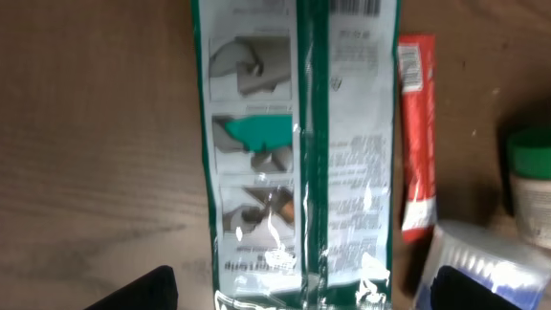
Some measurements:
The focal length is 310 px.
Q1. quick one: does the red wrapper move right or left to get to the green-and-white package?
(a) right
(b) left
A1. (b) left

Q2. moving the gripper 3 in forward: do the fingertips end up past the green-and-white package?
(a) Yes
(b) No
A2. (b) No

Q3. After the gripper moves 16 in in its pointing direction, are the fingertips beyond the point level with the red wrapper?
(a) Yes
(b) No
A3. (a) Yes

